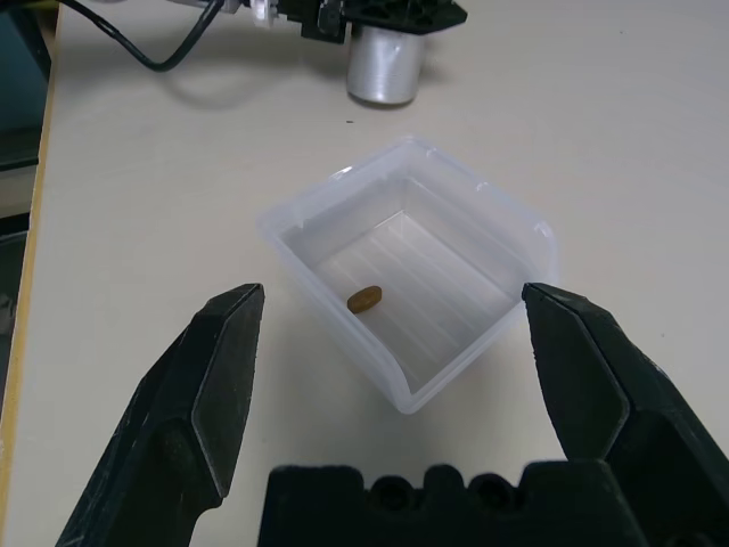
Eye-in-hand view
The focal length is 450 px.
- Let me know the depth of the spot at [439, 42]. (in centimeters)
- The spot at [439, 42] sits about 42.3 cm away.
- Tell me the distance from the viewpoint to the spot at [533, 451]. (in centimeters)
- 18.0 cm or so.
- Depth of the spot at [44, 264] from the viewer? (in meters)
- I'd say 0.236 m.
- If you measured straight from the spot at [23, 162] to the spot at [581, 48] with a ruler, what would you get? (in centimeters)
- Looks like 154.4 cm.
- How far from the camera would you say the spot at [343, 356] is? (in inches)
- Roughly 8.2 in.
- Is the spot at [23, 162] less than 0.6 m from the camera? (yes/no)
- No.
